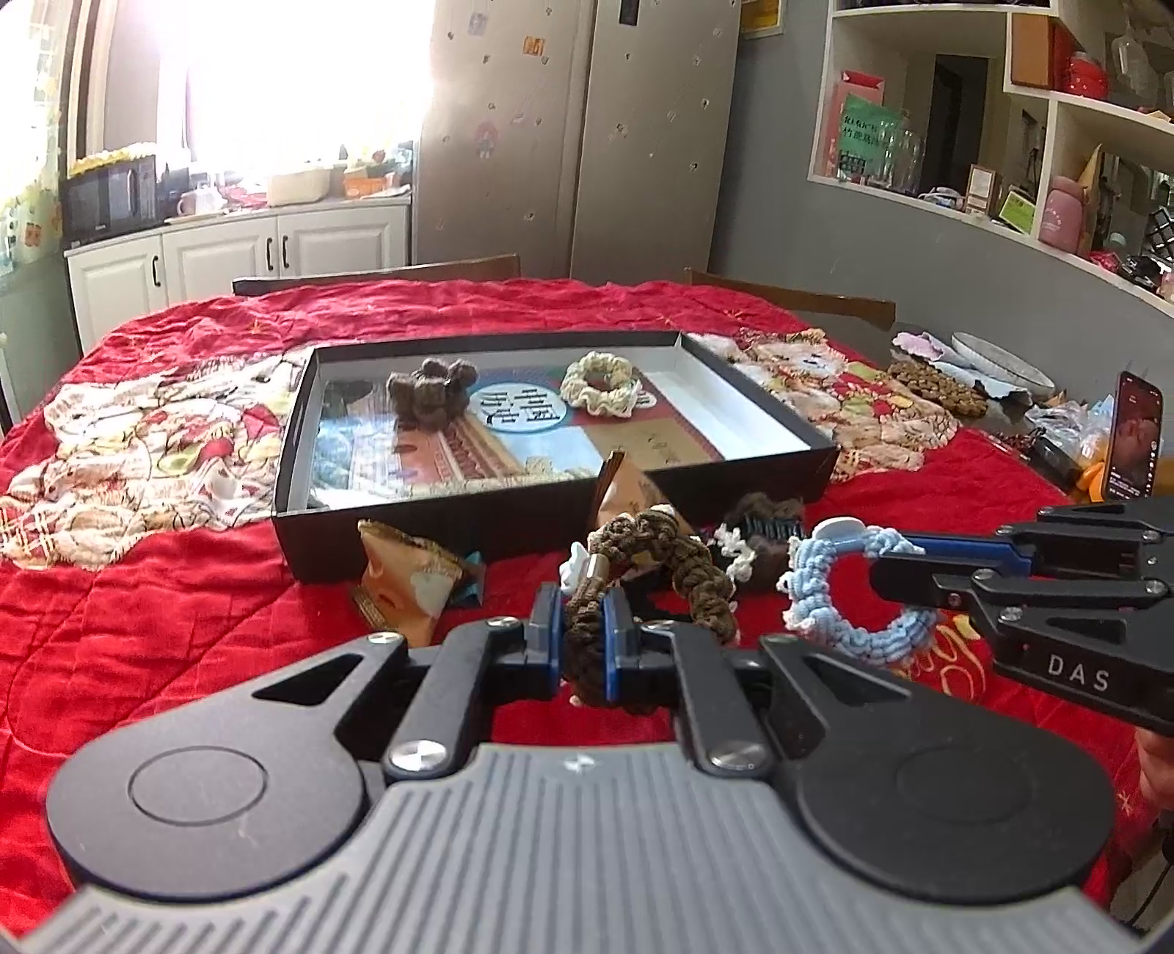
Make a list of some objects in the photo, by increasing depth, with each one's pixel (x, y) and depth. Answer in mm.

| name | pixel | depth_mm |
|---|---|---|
| dark brown scrunchie | [708, 591] | 168 |
| brown snack packet | [407, 583] | 207 |
| brown snack packet | [621, 487] | 246 |
| black shallow box | [784, 456] | 296 |
| dark brown scrunchie | [433, 396] | 339 |
| cream scrunchie | [624, 393] | 388 |
| white bowl | [989, 359] | 726 |
| silver refrigerator | [585, 140] | 1318 |

